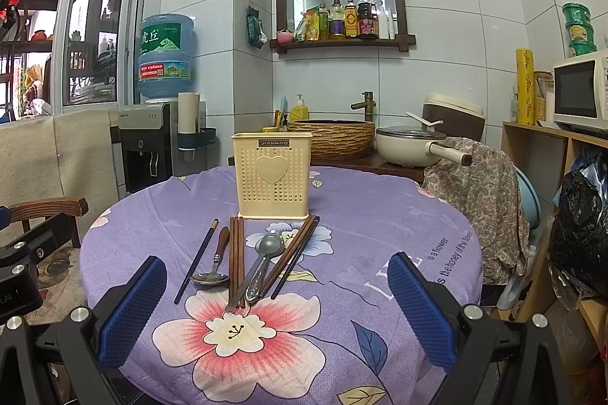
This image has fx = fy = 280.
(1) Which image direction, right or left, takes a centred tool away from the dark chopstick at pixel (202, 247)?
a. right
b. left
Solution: a
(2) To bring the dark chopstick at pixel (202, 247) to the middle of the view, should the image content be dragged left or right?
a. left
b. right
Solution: b
